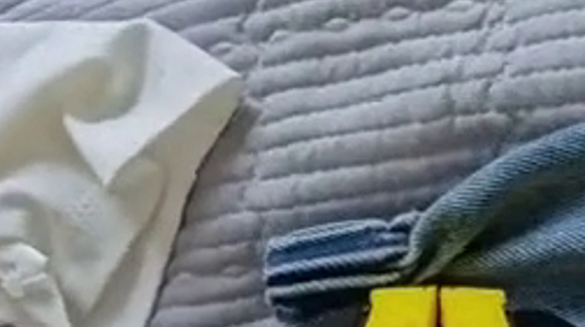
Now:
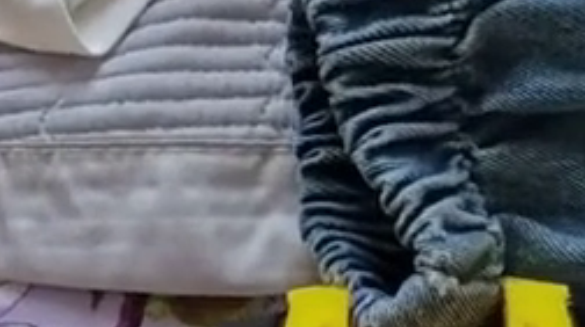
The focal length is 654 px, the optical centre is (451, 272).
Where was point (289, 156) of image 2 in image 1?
out of view
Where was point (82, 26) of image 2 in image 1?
out of view
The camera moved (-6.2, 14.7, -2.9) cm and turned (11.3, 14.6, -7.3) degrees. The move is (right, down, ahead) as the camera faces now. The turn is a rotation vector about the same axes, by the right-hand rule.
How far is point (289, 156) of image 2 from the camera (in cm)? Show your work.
Same point in image 1: out of view, so can't triangulate
Depth by eye ≈ 23.3 cm
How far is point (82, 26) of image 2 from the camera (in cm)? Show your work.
Same point in image 1: out of view, so can't triangulate
Depth by eye ≈ 22.5 cm
